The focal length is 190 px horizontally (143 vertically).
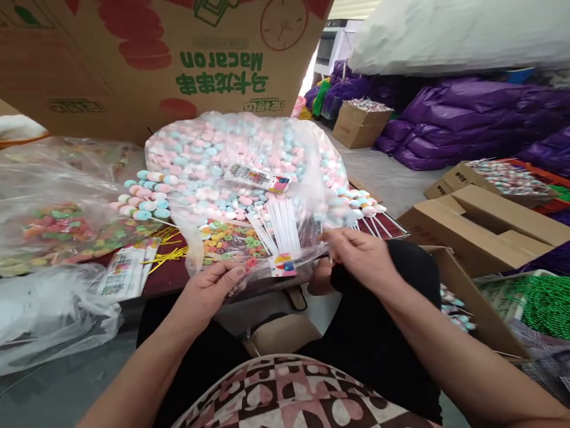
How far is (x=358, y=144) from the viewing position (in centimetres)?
194.0

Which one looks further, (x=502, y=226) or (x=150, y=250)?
(x=502, y=226)

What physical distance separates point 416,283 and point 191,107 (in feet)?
2.421

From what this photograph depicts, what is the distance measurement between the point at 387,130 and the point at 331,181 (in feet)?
6.103

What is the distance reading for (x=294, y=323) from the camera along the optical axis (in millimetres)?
464

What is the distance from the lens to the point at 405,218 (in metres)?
1.033

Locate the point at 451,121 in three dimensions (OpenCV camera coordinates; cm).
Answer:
(116.7, -86.1, 139.9)

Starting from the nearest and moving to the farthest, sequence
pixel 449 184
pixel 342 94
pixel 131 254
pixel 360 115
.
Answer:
pixel 131 254 → pixel 449 184 → pixel 360 115 → pixel 342 94

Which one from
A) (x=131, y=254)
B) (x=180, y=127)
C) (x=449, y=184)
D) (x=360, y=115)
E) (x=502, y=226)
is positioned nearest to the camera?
(x=131, y=254)

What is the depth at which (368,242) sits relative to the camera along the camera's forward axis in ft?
0.782

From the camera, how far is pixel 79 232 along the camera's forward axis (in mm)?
322

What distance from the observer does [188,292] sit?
21.5 centimetres

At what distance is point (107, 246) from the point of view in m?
0.346

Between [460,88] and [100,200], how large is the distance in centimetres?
213.0

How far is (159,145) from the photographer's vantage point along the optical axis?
405 mm

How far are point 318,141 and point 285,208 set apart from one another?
0.838 ft

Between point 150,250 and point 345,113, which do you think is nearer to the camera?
point 150,250

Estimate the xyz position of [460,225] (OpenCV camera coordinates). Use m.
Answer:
(0.798, 0.069, 0.912)

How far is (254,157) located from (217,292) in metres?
0.386

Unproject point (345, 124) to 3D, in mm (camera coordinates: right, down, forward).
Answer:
(574, -1150, 1847)

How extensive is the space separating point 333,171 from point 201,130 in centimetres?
34.7

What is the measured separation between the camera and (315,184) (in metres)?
0.432

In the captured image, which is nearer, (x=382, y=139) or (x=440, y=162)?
(x=440, y=162)
